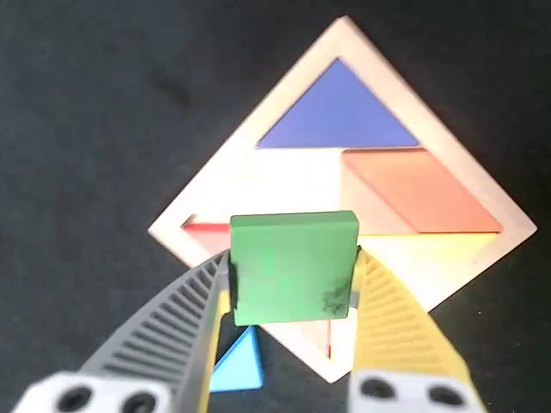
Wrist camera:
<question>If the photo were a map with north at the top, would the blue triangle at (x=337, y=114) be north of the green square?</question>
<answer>yes</answer>
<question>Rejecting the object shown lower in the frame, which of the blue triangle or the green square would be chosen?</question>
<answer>the blue triangle</answer>
